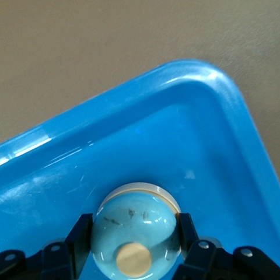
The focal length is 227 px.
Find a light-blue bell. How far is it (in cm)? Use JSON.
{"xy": [135, 230], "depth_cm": 13.0}
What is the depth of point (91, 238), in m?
0.14
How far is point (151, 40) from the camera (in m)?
0.17
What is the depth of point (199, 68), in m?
0.14
